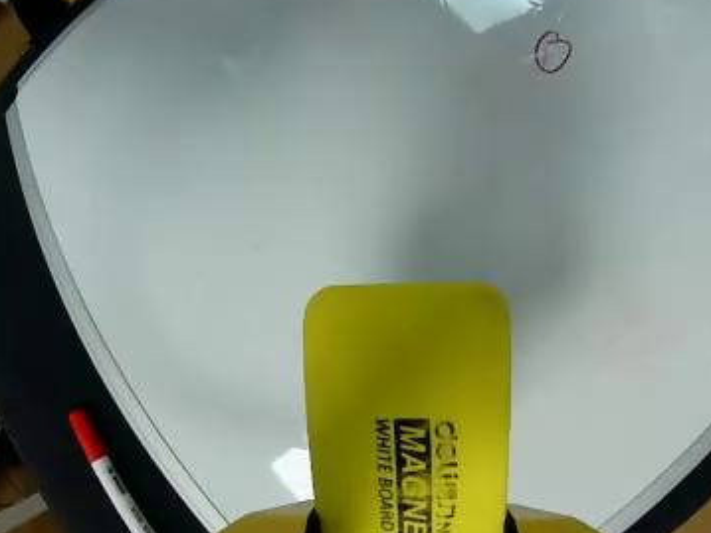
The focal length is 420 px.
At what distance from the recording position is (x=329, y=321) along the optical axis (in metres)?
0.090

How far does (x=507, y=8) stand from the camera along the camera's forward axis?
0.227 metres

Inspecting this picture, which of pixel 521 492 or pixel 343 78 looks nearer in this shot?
pixel 521 492

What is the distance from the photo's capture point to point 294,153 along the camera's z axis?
0.232 metres

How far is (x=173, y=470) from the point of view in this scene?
22.3 cm

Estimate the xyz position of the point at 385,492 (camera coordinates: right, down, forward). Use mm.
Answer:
(5, 48, 81)

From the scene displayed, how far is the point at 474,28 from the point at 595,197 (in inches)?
5.11

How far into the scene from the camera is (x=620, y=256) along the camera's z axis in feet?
0.667

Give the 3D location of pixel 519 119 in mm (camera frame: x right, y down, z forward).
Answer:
(91, -88, 218)

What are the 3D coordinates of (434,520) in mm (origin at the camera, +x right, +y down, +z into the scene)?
(16, 55, 78)

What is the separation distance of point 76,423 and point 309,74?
10.87 inches

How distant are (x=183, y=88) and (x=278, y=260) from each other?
0.143 metres

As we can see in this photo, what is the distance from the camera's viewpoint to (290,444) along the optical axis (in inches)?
8.47

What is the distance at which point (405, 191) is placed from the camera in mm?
222

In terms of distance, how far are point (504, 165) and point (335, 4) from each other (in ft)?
0.512

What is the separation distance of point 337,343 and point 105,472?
24.9 centimetres

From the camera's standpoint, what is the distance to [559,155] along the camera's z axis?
213 millimetres

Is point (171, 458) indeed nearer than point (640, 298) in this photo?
No

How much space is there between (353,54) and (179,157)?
123 millimetres

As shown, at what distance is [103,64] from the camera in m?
0.264

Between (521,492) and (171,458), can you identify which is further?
(171,458)
